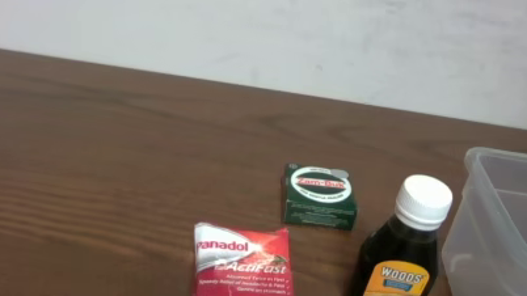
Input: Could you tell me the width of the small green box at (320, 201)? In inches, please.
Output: 2.4 inches
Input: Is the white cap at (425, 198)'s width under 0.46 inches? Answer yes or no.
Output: no
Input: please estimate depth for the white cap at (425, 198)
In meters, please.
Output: 0.239 meters
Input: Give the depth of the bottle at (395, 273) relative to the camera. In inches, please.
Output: 10.5 inches
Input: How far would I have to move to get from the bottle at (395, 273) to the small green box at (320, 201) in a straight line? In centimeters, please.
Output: 11.6 centimeters
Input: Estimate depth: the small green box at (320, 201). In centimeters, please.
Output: 36.8 centimeters
